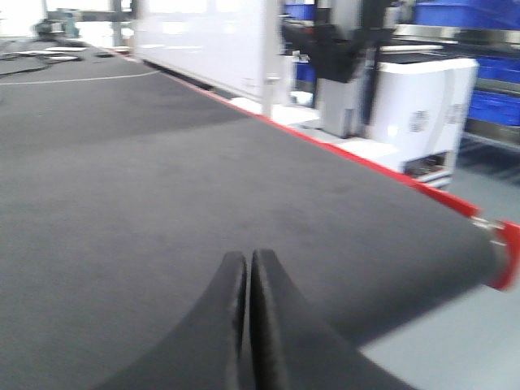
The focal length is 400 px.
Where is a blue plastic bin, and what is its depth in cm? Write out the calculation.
Pixel: (493, 107)
Edges: (493, 121), (499, 94)
Apparent span = √((499 − 493)² + (121 − 94)²) = 28 px
True span ≈ 18.3 cm
Depth = focal length × true span ÷ apparent span = 400 × 18.3 ÷ 28 = 261.4 cm
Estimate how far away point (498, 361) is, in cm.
129.6
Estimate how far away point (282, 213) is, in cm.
55.2
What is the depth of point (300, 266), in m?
0.440
